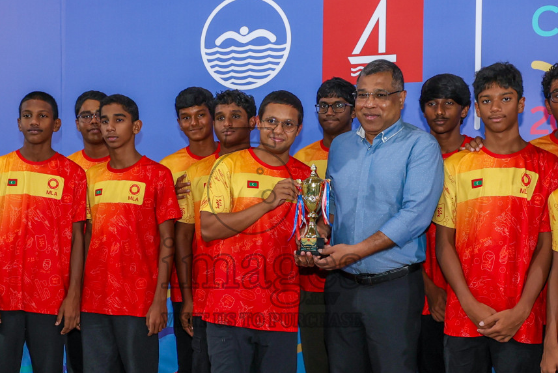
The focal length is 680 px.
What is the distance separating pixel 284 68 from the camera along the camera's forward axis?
13.3ft

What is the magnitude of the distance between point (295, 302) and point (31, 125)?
60.8 inches

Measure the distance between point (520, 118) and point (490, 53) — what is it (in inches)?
15.0

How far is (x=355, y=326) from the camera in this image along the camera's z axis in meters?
2.63

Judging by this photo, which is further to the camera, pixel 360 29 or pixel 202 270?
pixel 360 29

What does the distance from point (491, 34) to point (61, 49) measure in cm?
268

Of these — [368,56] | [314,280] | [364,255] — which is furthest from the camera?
[368,56]

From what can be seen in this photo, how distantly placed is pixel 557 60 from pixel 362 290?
1804 mm

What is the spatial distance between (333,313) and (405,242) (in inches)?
15.9

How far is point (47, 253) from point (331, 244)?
1.34 metres

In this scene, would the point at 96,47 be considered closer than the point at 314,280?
No

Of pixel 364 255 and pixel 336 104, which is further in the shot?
pixel 336 104

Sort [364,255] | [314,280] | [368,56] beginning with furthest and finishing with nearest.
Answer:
[368,56]
[314,280]
[364,255]

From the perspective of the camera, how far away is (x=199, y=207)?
2.98 m

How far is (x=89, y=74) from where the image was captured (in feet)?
14.6

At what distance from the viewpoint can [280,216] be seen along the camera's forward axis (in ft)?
9.02

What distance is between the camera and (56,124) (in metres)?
3.37

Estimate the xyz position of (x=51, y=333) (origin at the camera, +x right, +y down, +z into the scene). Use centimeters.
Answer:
(-106, 68, 311)

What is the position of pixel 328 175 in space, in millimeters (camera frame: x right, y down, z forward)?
(205, -46, 2846)

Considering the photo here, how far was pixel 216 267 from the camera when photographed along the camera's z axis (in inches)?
107

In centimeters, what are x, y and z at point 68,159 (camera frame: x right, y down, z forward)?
(-104, -13, 334)

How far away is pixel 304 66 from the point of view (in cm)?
400

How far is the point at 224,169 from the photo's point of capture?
279 centimetres
